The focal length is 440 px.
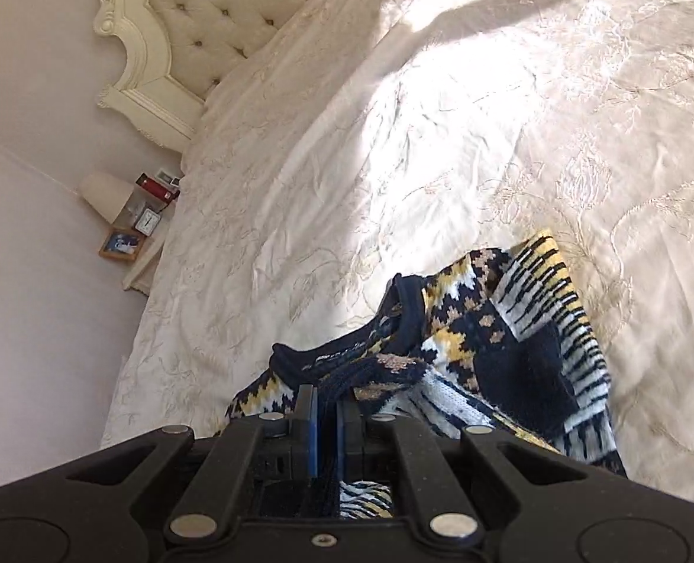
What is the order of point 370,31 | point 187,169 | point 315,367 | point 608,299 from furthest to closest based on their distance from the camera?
point 187,169, point 370,31, point 315,367, point 608,299

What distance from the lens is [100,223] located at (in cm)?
189.7

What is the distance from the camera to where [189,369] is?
667mm

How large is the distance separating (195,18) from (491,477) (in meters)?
1.770

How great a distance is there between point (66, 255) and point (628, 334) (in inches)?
78.70

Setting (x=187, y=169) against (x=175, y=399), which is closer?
(x=175, y=399)

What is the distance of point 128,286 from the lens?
1.806 m

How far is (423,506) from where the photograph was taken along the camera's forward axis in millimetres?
60

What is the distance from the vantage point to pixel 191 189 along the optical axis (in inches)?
48.37

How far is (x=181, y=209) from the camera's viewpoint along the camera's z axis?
1.217 m

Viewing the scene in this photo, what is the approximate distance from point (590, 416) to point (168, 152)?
1934 millimetres

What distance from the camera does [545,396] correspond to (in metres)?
0.255

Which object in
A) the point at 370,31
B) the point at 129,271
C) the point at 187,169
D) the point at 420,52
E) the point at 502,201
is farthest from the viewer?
the point at 129,271

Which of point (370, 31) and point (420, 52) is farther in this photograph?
point (370, 31)

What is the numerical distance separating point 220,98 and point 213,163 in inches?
15.91

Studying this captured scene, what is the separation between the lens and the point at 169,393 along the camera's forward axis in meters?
0.687

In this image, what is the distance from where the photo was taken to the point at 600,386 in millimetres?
233

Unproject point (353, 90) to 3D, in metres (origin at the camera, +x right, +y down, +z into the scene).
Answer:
(0.015, -0.357, 0.765)

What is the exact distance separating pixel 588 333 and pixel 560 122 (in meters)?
0.216

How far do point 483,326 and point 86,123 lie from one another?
1.937 m

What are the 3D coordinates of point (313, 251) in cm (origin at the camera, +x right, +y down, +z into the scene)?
(-4.2, -3.9, 56.4)

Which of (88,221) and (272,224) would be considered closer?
(272,224)

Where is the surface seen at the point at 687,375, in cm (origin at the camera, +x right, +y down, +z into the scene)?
(20.1, 5.2, 19.6)
